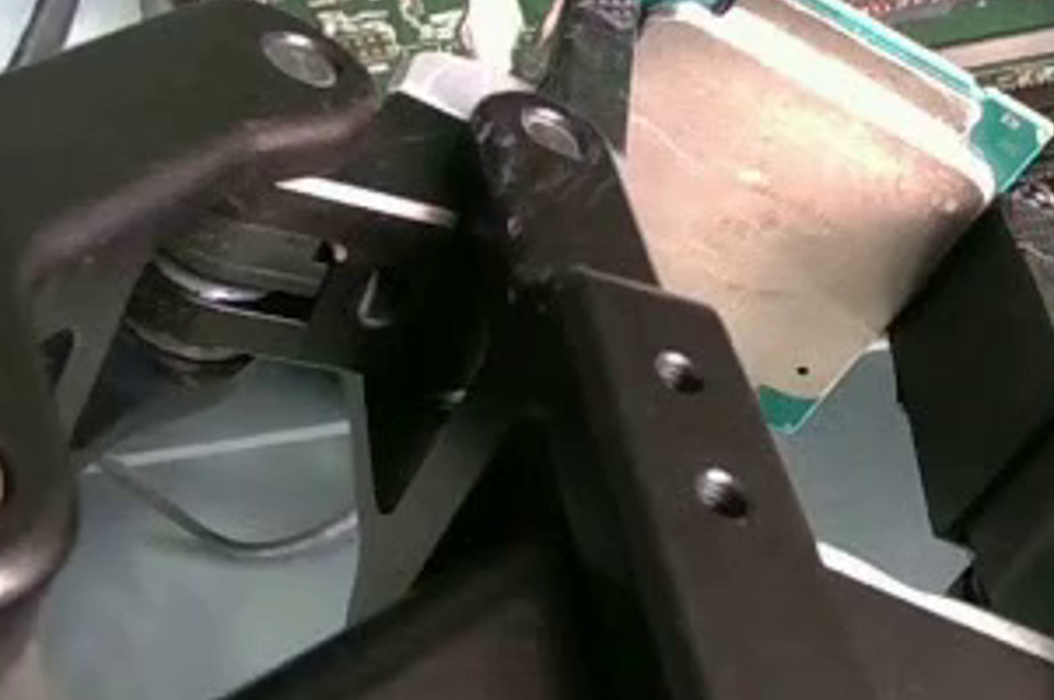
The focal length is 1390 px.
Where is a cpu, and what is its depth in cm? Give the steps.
Position in the image: (817, 173)
Opposite edges: (634, 26), (922, 282)
Size in the image = sqrt((922 - 634)**2 + (282 - 26)**2) = 385 px
Physical size ~ 4.1 cm
Distance from the camera = focal length * physical size / size in the image = 1390 * 4.1 / 385 = 14.8 cm
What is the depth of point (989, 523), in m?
0.124
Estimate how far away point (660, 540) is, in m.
0.075
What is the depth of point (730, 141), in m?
0.142
